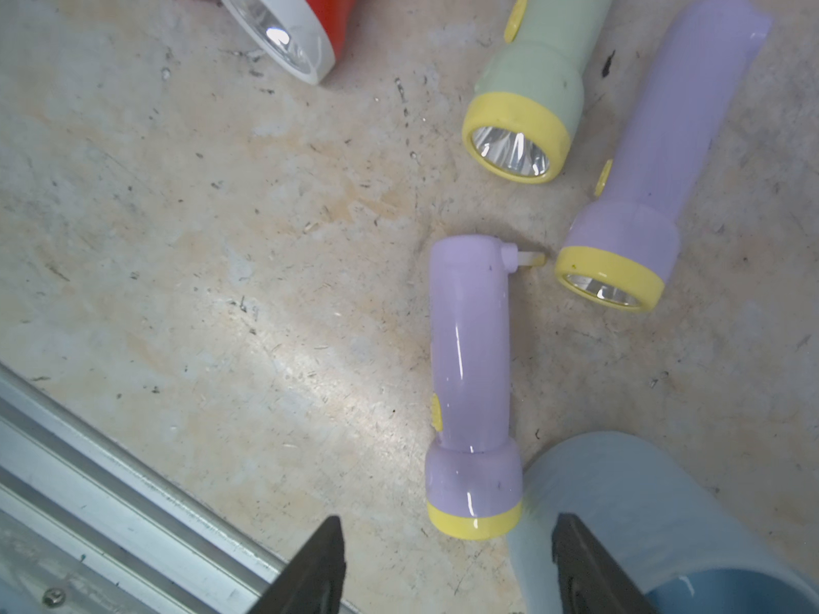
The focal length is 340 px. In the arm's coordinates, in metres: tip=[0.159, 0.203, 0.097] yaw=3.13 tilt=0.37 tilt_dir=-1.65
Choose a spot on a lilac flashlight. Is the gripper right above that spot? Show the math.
Lilac flashlight: at (471, 457)
Going straight down, the gripper lands at: (452, 442)
Error right in the picture ≈ 0.008 m
Error up in the picture ≈ -0.006 m
Picture right, in the arm's axes = (cos(yaw), sin(yaw)) = (cos(3.13), sin(3.13)) = (-1.000, 0.012)
Picture up, in the arm's axes = (-sin(yaw), cos(yaw)) = (-0.012, -1.000)
Move = error right × picture right + error up × picture up = 0.008 × (-1.000, 0.012) + (-0.006) × (-0.012, -1.000) = (-0.008, 0.006) m
Goal = tip + move = (0.159, 0.203) + (-0.008, 0.006) = (0.151, 0.209) m
Distance to move = √((-0.008)² + 0.006²) = 0.010 m
Lined up (within 0.02 m)? 0.010 < 0.02, so yes
